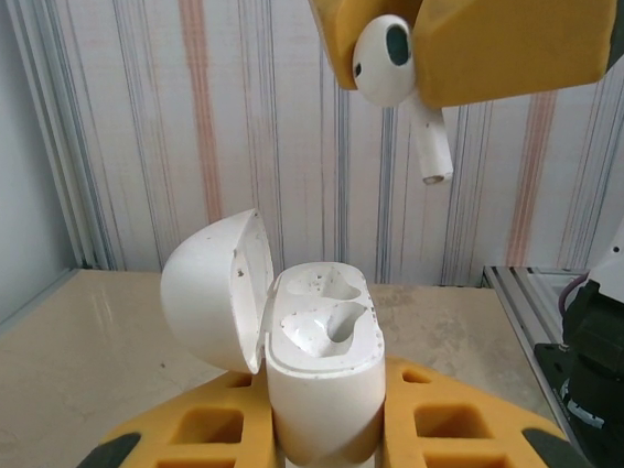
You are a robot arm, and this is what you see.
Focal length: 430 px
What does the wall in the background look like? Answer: It is a pale wall covered with vertical stripes in grey and faded orange.
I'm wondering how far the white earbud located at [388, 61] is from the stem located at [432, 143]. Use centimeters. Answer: 1.8 centimetres.
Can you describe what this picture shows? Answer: Yellow-orange gripper fingers hold an open, empty white earbud case in the foreground, while another yellow-orange gripper above holds a white earbud, with a beige tabletop and a striped wall behind.
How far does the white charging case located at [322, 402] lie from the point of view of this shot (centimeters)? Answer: 6.7 centimetres.
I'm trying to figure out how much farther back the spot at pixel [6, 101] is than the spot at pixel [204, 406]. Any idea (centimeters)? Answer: 63.1 centimetres.
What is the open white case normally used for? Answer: It is normally used to store and charge a pair of wireless earbuds.
